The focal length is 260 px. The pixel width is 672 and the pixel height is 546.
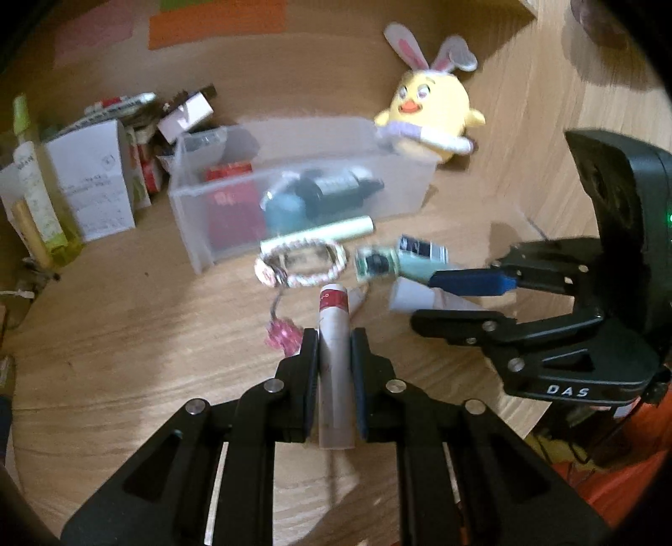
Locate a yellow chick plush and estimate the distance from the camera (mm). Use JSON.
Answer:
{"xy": [429, 114], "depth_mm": 330}

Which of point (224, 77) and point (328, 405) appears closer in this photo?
point (328, 405)

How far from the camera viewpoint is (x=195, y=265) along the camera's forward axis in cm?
19.1

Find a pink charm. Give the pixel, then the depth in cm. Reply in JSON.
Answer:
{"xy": [283, 336], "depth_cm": 16.4}

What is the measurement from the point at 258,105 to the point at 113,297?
34.8cm

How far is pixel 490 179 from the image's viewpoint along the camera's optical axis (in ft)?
1.273

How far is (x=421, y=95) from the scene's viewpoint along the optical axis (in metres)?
0.326

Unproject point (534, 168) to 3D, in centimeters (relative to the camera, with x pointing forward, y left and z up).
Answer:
(29.8, -31.9, 16.5)

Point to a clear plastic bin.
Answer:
[198,235]

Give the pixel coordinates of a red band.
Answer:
[333,300]

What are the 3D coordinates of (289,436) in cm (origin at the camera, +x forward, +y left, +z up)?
(6.4, 1.4, -4.9)

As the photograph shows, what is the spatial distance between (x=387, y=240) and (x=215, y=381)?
19.6 centimetres

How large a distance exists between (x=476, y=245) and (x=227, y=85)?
16.39 inches

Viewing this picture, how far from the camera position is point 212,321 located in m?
0.168

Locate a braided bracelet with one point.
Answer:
(300, 262)

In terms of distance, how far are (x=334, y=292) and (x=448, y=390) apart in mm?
102

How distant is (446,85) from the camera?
309mm

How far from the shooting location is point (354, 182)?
0.712 ft

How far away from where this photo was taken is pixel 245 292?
190 millimetres

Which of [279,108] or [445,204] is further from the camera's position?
[279,108]

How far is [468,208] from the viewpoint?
0.325m
